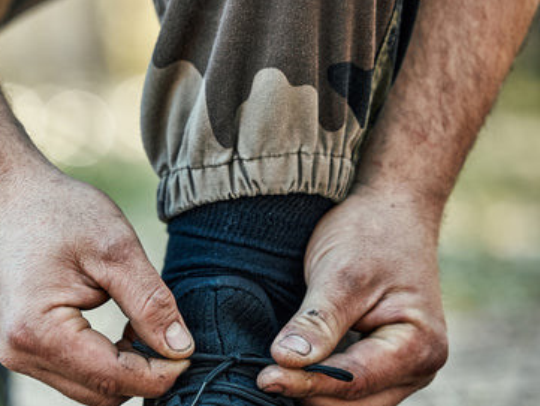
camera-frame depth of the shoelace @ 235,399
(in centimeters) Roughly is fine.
73

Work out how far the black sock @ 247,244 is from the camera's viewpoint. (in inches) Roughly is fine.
30

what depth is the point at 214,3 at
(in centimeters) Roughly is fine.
77

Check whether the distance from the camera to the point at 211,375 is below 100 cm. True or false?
true

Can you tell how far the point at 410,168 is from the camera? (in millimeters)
814

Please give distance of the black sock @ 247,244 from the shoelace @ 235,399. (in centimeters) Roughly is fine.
8

